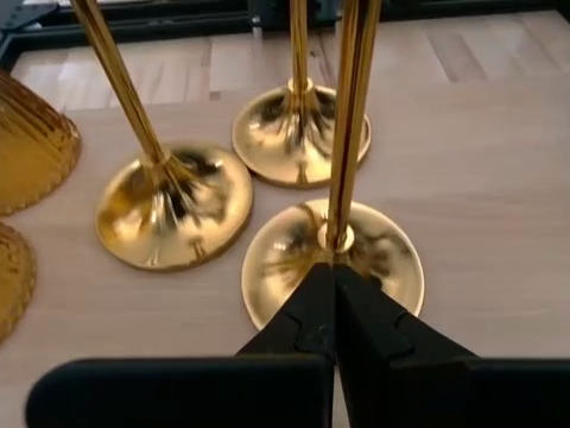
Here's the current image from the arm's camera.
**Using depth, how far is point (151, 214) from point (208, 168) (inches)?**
That's roughly 1.2 inches.

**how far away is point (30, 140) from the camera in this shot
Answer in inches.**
Point (30, 140) sits about 6.8 inches away.

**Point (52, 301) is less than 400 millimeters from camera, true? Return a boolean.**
True

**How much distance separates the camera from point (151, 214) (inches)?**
About 6.1 inches.

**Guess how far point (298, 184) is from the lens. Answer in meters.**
I'd say 0.171 meters.

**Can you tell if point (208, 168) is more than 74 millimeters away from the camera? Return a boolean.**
True

